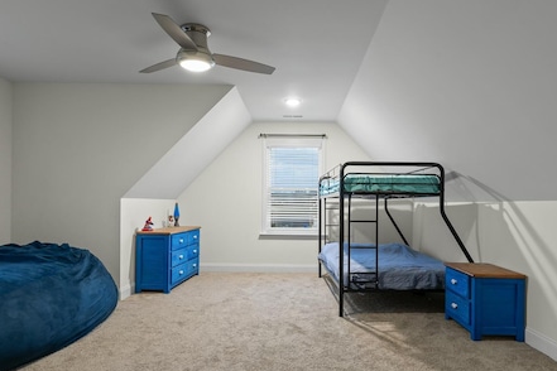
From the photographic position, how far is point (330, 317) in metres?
3.35

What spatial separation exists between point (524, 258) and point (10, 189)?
5.15 metres

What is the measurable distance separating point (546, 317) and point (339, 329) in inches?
59.5

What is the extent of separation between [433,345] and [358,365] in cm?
73

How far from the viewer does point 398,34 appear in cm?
259

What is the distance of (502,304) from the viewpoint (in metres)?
2.74

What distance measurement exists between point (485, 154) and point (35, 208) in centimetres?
455

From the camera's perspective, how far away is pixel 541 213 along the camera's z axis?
259 cm

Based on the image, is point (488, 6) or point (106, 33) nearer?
point (488, 6)

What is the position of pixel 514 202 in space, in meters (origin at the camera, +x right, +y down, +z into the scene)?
(1.92, 0.14, 2.89)

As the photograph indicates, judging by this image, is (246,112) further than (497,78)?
Yes

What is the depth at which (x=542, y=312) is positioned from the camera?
2536 millimetres

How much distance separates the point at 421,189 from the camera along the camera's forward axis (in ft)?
11.4

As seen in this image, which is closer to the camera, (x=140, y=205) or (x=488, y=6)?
(x=488, y=6)

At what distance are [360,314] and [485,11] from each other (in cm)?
264

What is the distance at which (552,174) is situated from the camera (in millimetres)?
2228

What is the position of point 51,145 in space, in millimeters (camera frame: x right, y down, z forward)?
(-2519, -433, 4215)

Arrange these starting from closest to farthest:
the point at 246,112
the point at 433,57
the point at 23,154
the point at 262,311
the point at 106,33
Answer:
the point at 433,57, the point at 106,33, the point at 262,311, the point at 23,154, the point at 246,112

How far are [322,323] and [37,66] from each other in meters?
3.67

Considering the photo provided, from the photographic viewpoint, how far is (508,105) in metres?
2.15

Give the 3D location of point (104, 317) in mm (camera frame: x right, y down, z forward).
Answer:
(-1542, 1178, 3274)

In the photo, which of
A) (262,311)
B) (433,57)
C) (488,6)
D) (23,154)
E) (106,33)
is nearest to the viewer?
(488,6)

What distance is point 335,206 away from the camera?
5.51 meters
